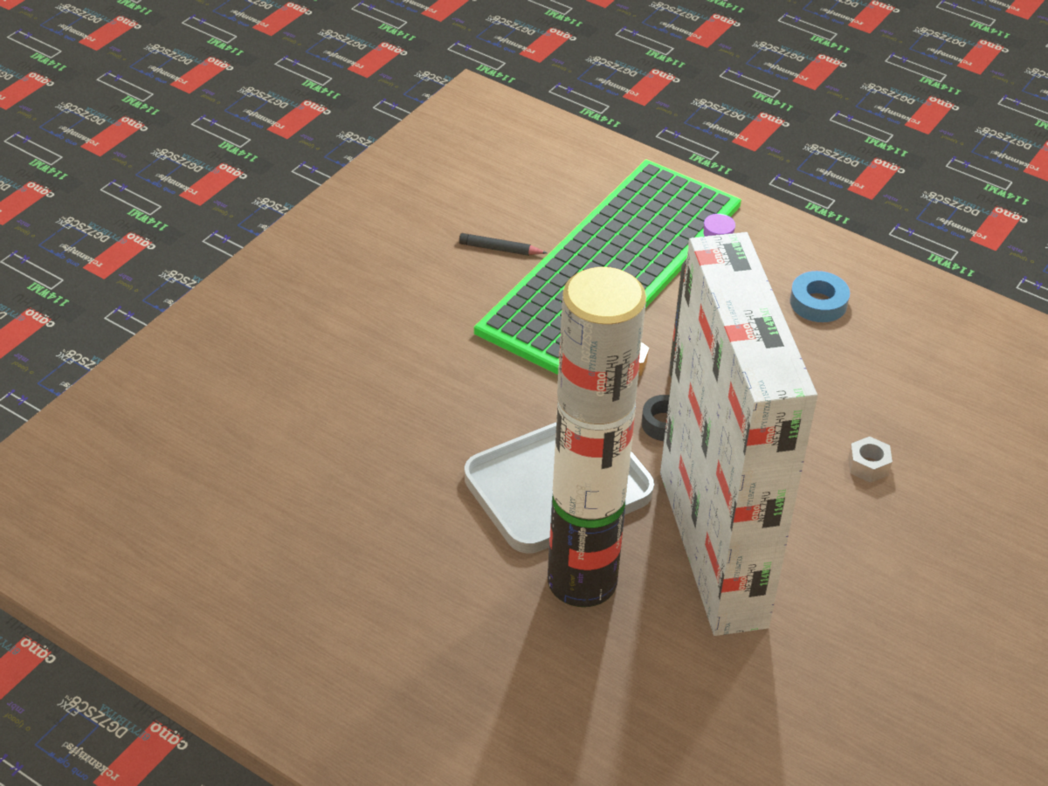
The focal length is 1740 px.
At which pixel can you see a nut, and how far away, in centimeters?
(867, 466), 171.8 centimeters

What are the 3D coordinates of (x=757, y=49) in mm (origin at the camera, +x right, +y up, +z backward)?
(480, 706, -3567)

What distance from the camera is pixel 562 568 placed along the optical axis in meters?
1.578

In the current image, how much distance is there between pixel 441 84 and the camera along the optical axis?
3.452m

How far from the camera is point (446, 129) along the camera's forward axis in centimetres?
212.0

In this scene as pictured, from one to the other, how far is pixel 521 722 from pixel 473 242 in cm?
63.7

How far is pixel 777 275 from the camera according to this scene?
194.6cm

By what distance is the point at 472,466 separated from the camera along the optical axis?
5.658 ft

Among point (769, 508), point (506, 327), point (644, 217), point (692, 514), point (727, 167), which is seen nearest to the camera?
point (769, 508)

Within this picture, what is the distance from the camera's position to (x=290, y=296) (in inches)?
74.82

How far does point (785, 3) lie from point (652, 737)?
249.4 centimetres

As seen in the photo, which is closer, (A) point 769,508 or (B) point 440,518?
(A) point 769,508

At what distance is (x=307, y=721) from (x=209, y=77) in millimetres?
2183

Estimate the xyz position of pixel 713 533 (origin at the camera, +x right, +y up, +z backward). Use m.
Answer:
(0.169, -0.125, -1.547)

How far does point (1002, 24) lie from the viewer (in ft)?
11.991

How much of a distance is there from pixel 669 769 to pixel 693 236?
0.693 m

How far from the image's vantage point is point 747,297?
4.790ft

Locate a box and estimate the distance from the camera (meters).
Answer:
(734,431), 1.439 meters

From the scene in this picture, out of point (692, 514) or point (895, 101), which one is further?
point (895, 101)
